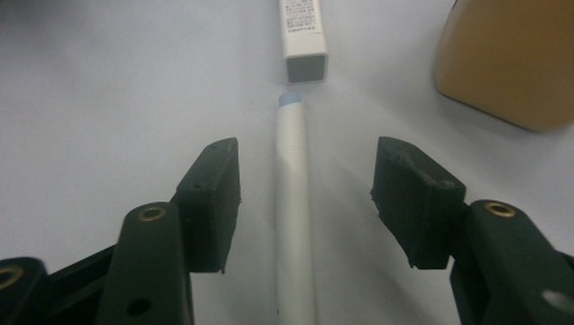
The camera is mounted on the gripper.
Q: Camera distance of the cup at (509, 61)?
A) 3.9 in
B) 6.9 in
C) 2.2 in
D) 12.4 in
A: A) 3.9 in
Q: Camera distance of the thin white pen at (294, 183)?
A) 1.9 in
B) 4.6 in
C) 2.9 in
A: B) 4.6 in
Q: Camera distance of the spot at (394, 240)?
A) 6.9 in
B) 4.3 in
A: B) 4.3 in
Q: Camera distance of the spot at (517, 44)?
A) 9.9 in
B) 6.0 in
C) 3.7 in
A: C) 3.7 in
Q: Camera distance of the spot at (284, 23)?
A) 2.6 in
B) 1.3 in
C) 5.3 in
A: C) 5.3 in
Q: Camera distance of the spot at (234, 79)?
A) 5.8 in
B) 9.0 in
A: A) 5.8 in
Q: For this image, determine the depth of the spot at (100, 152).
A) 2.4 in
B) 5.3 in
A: B) 5.3 in
